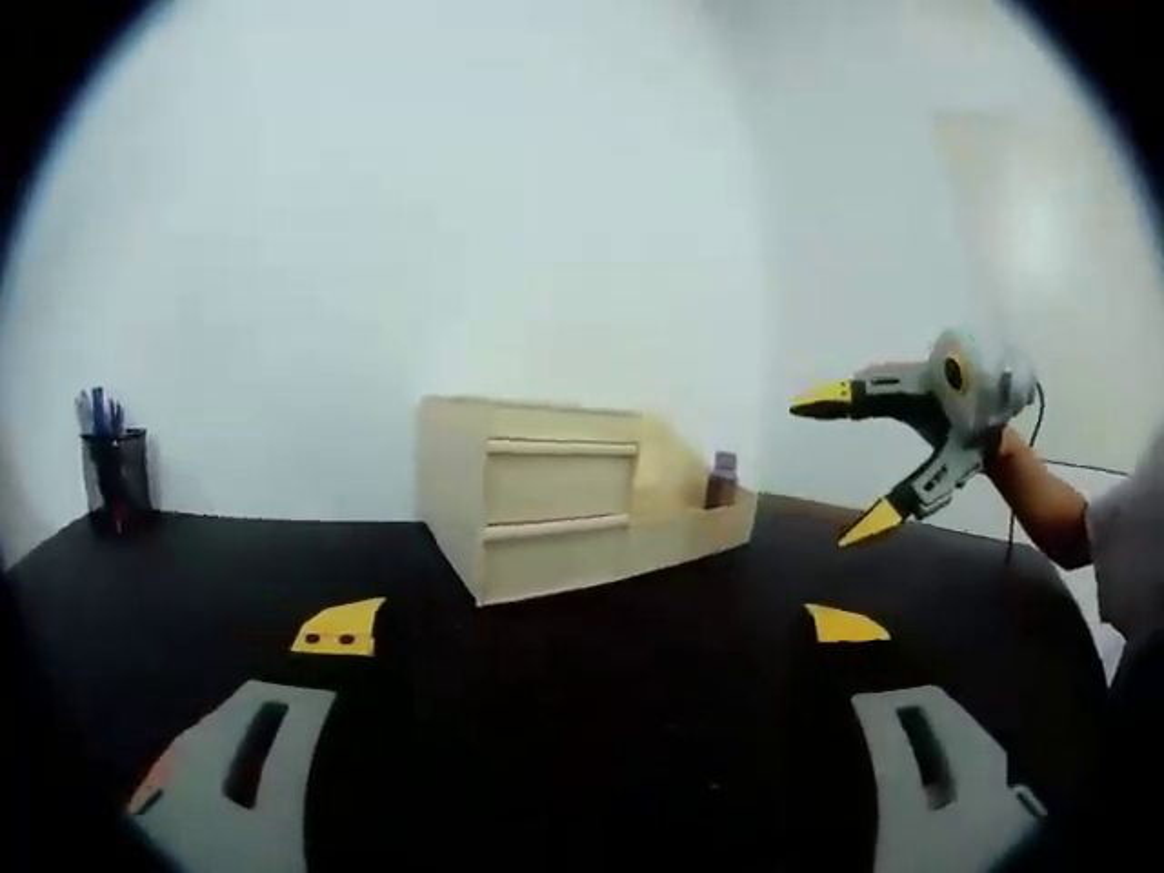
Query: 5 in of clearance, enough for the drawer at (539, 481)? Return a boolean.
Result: true
